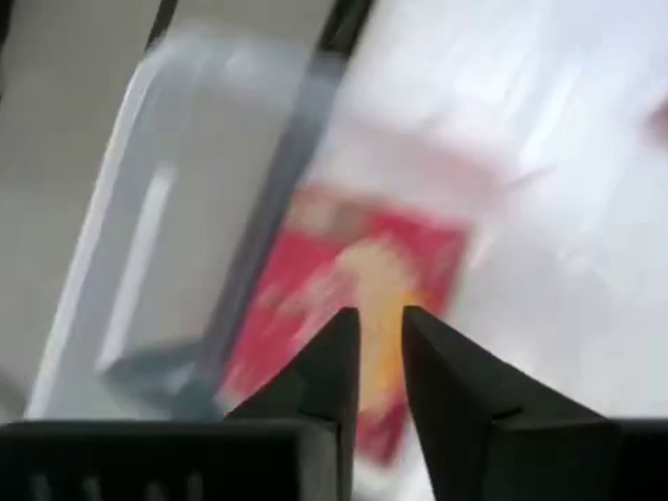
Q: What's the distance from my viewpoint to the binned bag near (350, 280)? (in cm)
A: about 29.2 cm
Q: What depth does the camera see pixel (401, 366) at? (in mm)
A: about 281 mm
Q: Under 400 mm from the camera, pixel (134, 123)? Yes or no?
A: yes
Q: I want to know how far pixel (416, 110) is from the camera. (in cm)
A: about 30.6 cm
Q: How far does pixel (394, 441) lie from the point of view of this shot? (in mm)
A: about 283 mm
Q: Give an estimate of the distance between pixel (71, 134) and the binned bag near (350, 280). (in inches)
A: about 64.3 in
